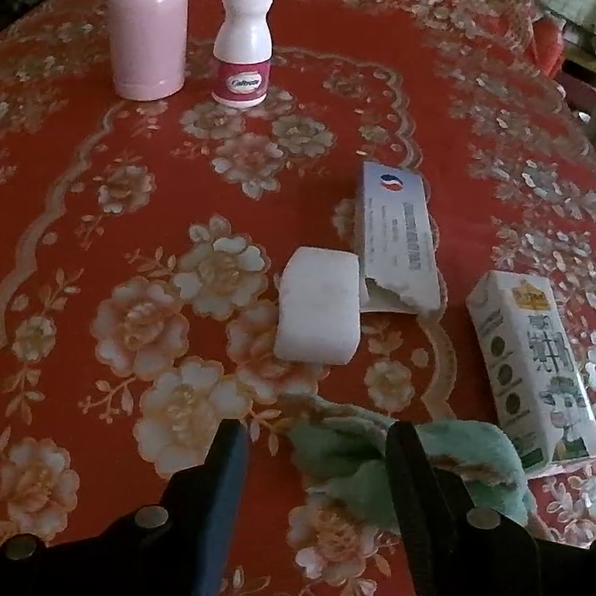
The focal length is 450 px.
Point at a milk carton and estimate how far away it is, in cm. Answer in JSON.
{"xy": [537, 373], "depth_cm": 21.3}
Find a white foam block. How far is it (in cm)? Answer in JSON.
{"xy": [318, 316], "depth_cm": 22.1}
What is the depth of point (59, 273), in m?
0.241
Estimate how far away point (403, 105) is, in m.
0.408
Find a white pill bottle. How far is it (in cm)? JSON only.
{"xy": [245, 48], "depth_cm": 30.9}
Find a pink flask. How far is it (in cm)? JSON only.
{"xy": [146, 22], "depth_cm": 28.1}
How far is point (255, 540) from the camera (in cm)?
18.7
